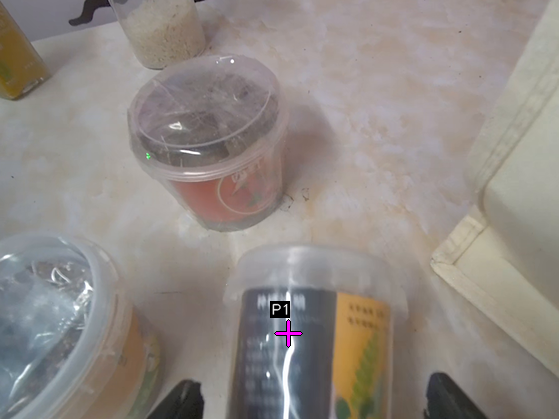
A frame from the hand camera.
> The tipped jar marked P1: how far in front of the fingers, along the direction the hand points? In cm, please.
Approximately 1.6 cm
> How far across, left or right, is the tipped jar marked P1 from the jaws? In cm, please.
Left: 1.0 cm
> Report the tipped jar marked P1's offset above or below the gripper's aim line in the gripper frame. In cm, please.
Up: 0.8 cm
